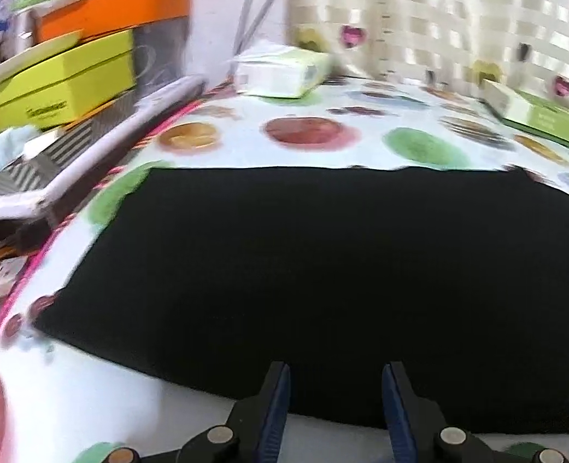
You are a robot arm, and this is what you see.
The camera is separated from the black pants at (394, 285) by 16.1 cm.
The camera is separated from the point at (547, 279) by 15.8 cm.
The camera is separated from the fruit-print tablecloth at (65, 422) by 11.0 cm.
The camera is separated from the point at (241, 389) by 12.2 cm.
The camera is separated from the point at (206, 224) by 20.4 cm.
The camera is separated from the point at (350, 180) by 23.9 cm.
